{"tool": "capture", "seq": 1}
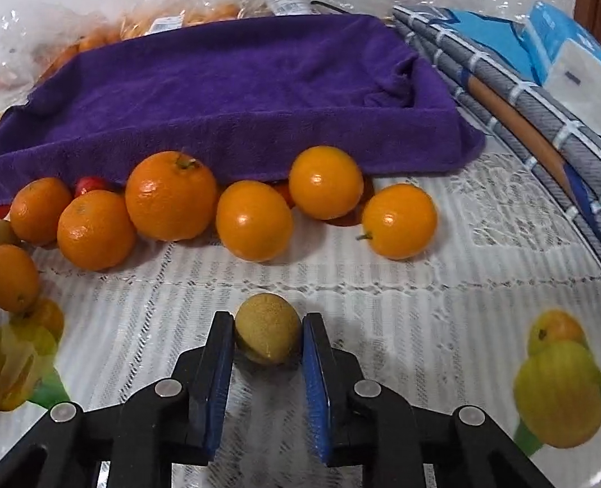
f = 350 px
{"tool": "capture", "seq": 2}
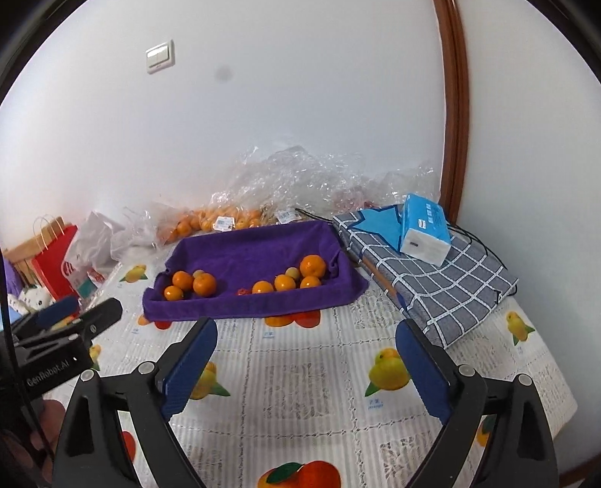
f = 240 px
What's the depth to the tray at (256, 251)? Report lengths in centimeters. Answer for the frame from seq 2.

48.4cm

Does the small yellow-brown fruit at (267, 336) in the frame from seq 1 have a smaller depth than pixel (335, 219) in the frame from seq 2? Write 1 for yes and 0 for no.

1

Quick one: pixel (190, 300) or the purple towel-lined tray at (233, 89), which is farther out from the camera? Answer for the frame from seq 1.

the purple towel-lined tray at (233, 89)

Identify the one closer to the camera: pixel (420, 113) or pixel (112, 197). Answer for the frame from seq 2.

pixel (420, 113)

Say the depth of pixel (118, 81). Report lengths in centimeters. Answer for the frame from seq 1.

28.7cm

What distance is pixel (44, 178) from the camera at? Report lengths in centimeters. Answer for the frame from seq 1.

15.6cm

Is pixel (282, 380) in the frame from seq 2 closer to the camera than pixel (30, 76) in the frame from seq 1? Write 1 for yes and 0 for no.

1

